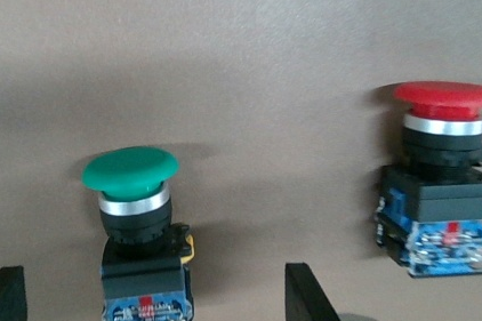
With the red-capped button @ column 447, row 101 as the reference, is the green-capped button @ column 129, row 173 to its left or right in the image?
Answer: Left.
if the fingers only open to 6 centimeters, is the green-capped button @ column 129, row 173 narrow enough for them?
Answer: Yes.
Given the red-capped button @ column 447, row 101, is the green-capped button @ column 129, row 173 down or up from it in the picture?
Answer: Down.
